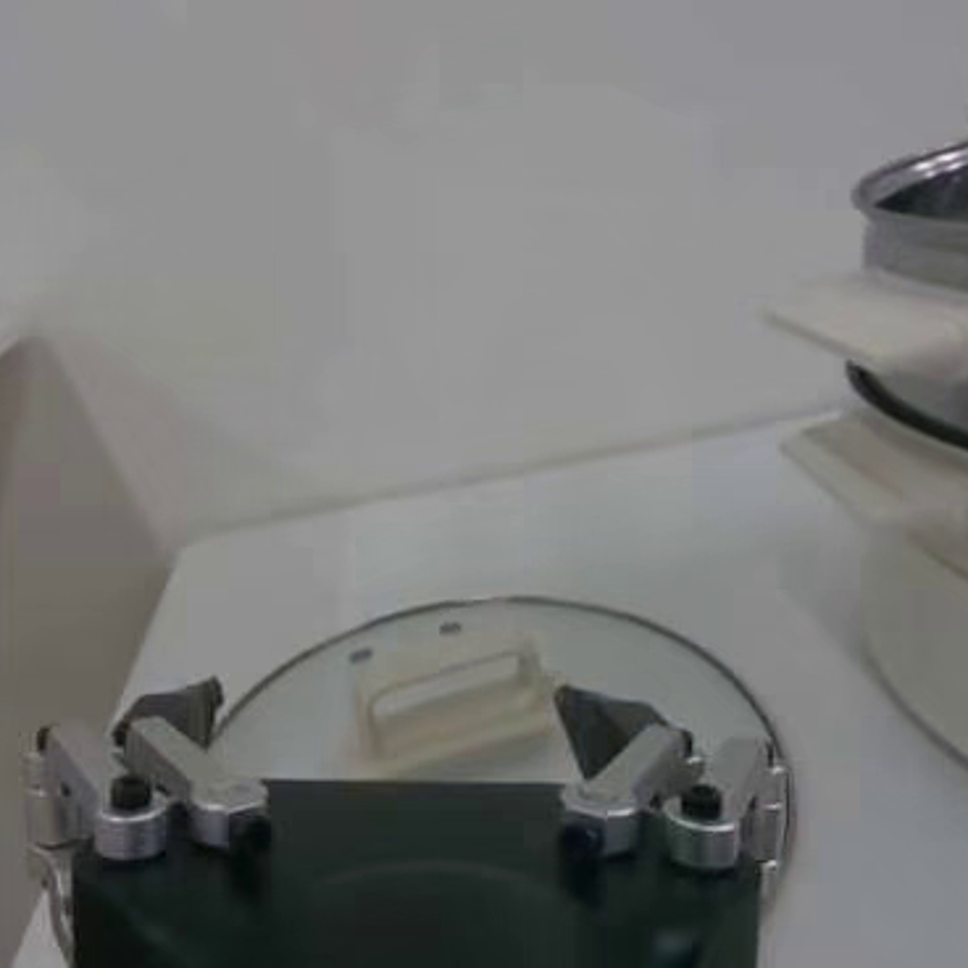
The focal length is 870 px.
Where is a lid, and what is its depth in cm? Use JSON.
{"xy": [416, 701], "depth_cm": 40.3}
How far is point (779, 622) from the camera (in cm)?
45.8
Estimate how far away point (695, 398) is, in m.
0.668
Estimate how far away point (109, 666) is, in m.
0.766
